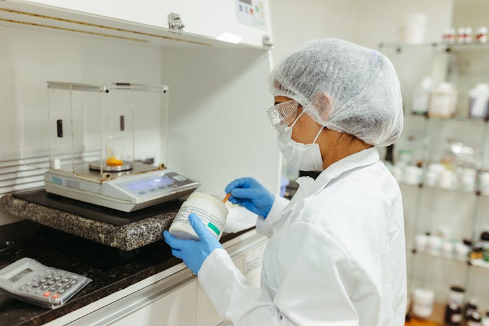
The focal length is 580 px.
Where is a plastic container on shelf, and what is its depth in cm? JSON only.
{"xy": [422, 96], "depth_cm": 216.9}
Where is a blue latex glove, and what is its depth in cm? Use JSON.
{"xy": [193, 246], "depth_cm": 109.9}
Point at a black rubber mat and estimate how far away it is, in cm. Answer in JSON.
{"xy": [95, 208], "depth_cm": 117.1}
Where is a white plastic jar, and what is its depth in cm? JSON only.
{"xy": [204, 212], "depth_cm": 112.6}
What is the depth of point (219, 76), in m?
1.468
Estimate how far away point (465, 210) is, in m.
2.266
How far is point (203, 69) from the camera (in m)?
1.490
